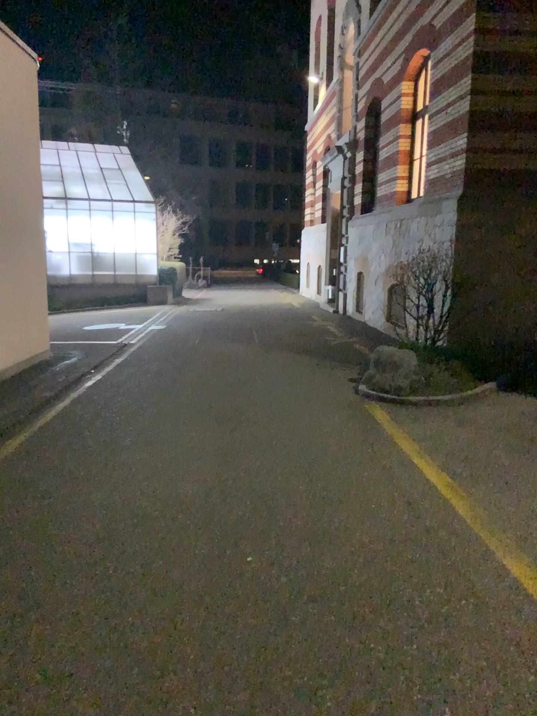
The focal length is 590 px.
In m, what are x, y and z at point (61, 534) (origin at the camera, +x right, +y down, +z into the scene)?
(-1.15, 1.02, 3.31)

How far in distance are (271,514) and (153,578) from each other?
89 centimetres

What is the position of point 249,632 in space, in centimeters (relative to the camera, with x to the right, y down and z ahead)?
(-7, 115, 242)

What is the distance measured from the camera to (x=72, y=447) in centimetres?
472

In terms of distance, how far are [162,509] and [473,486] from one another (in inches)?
78.3

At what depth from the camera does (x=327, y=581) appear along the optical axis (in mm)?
2779

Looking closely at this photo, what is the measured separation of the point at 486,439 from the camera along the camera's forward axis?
15.6 feet

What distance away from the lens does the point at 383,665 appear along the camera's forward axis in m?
2.21

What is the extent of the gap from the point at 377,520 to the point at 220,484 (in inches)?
43.5

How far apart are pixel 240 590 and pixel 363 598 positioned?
56cm

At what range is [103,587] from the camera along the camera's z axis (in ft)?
9.07

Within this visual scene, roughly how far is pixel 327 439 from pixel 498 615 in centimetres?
246

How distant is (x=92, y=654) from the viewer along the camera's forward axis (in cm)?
229

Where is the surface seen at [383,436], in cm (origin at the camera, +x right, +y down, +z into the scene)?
(96, 71, 491)

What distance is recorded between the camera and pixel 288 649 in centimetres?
231

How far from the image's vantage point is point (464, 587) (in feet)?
8.90

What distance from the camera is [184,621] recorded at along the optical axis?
2494 millimetres
